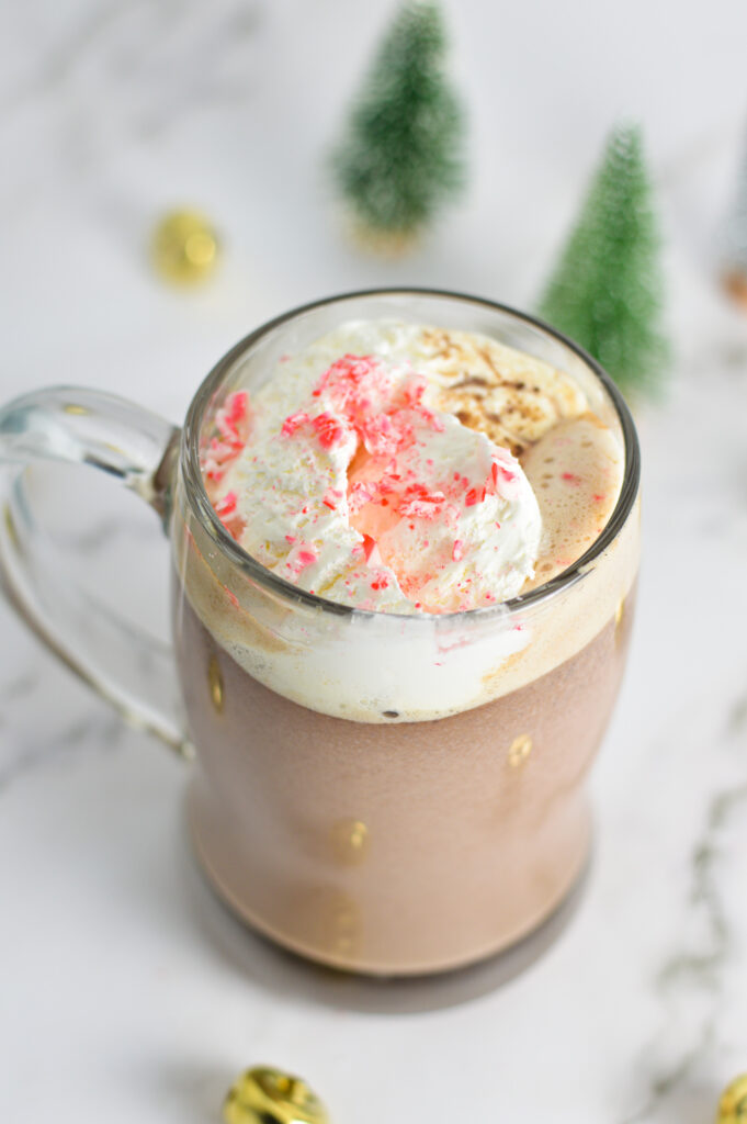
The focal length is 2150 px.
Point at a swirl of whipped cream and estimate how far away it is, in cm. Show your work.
Location: (372, 480)
Endpoints: (234, 400), (530, 574)
Size in the image = sqrt((530 - 234)^2 + (574 - 400)^2) = 343 px
Physical size: about 5.7 cm
Distance from the camera = focal length * physical size / size in the image = 2150 * 5.7 / 343 = 35.7 cm
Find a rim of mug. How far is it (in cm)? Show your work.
Location: (352, 609)
Endpoints: (180, 458), (638, 478)
Size in the image = sqrt((638 - 180)^2 + (478 - 458)^2) = 458 px
Physical size: about 7.6 cm
Distance from the camera = focal length * physical size / size in the image = 2150 * 7.6 / 458 = 35.7 cm
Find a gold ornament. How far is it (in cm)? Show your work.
Location: (184, 247)
Endpoints: (183, 283), (185, 211)
Size in the image = sqrt((185 - 183)^2 + (283 - 211)^2) = 72 px
Physical size: about 1.8 cm
Distance from the camera = focal length * physical size / size in the image = 2150 * 1.8 / 72 = 53.8 cm
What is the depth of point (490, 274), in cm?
56.5
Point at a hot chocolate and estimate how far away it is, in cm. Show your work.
Location: (404, 641)
Endpoints: (376, 969), (421, 330)
Size in the image = sqrt((421 - 376)^2 + (969 - 330)^2) = 641 px
Physical size: about 10.9 cm
Distance from the camera = focal length * physical size / size in the image = 2150 * 10.9 / 641 = 36.6 cm
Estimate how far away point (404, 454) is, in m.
0.36
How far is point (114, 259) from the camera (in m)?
0.56
